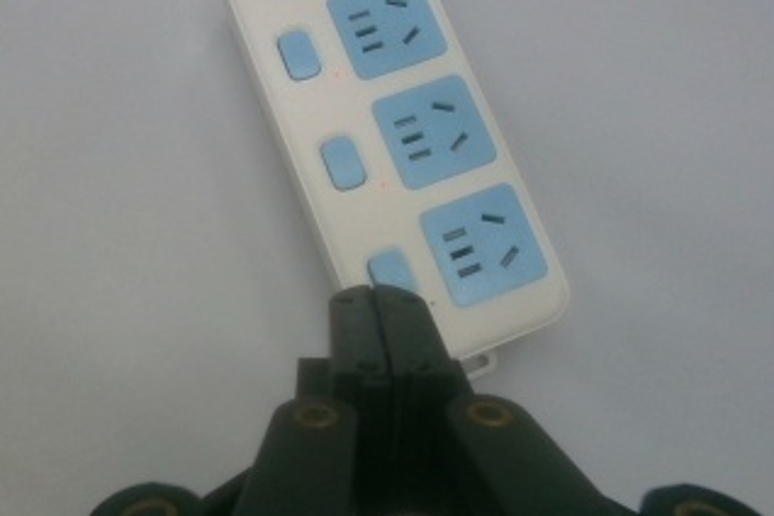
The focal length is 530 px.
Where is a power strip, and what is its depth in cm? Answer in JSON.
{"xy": [346, 230], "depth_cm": 17.2}
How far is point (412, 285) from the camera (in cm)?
16.9
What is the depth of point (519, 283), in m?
0.17
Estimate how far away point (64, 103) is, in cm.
20.5
